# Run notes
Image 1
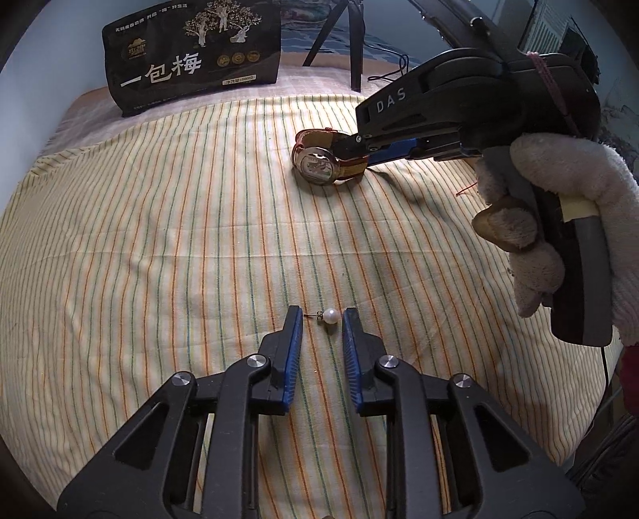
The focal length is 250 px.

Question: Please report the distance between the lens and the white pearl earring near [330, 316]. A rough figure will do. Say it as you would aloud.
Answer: thirteen centimetres

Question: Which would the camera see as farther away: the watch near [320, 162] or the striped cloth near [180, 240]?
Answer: the watch

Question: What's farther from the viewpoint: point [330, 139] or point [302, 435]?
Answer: point [330, 139]

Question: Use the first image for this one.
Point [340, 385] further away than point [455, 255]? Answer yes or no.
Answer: no

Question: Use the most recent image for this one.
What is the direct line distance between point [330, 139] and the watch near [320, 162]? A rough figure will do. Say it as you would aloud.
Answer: five centimetres

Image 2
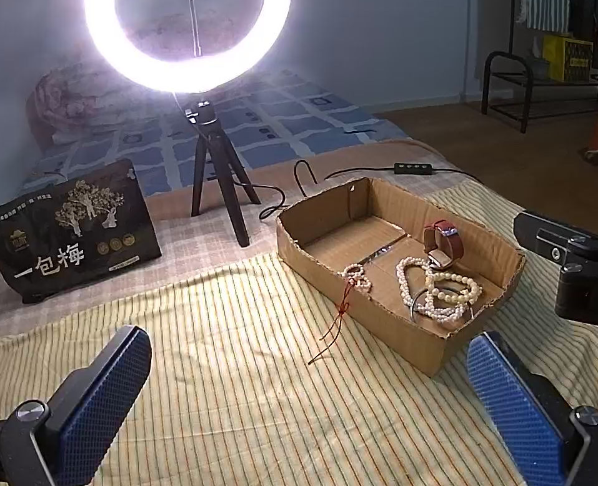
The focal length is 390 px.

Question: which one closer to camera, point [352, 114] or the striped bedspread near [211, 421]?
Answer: the striped bedspread near [211, 421]

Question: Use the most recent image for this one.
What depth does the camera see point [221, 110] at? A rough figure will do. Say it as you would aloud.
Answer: one hundred fifteen centimetres

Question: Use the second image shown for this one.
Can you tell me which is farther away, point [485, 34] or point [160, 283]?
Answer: point [485, 34]

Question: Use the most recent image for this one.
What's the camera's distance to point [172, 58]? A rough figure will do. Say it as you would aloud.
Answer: forty-two centimetres

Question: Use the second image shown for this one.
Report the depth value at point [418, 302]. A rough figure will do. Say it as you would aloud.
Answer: forty-one centimetres

